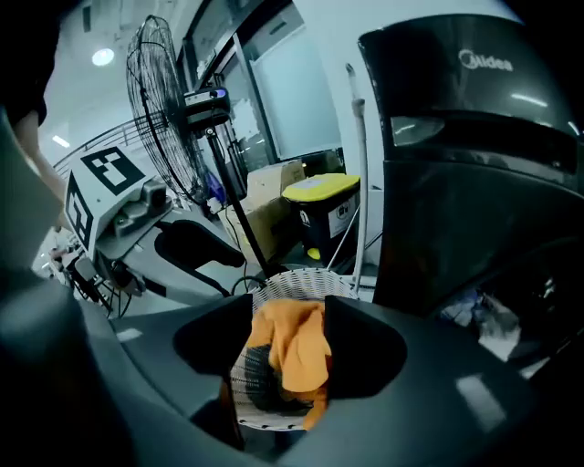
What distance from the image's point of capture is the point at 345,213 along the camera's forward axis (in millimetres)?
745

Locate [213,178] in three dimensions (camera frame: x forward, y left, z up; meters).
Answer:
(2.356, 1.472, 0.995)

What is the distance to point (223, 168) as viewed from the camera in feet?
1.667

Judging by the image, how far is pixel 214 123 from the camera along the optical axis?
1.387 ft

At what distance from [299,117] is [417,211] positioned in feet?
4.677

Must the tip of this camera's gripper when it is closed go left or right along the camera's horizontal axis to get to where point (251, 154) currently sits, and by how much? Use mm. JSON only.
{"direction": "left", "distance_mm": 515}

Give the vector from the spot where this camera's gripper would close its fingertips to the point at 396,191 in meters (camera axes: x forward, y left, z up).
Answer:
(0.012, -0.117, 0.092)

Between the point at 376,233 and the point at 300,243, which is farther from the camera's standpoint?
the point at 300,243

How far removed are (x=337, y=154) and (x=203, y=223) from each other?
1367 millimetres

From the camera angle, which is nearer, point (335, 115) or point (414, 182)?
point (414, 182)

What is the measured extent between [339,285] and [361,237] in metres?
0.167

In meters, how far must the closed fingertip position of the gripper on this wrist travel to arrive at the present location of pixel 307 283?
0.382

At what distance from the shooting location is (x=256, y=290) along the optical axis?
40.9 centimetres

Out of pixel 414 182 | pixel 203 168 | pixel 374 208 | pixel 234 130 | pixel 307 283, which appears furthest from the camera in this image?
pixel 203 168

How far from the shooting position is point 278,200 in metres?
1.000

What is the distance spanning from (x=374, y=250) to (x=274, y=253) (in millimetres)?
707

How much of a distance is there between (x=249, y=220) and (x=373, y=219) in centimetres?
73.8

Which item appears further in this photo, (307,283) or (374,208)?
(374,208)

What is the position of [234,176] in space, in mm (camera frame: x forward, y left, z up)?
(2125, 930, 897)

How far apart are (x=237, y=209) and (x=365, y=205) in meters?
0.515

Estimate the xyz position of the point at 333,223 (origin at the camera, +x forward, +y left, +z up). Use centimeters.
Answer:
(73.3, -24.0, 3.3)

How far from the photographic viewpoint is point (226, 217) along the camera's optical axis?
1042mm

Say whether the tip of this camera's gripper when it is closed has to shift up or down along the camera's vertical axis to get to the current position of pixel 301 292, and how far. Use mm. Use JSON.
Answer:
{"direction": "down", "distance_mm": 172}

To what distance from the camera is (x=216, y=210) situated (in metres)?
2.493

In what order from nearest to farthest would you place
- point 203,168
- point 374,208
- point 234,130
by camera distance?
point 374,208 → point 234,130 → point 203,168

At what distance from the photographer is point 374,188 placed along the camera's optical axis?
0.738 meters

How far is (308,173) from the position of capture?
145.8 cm
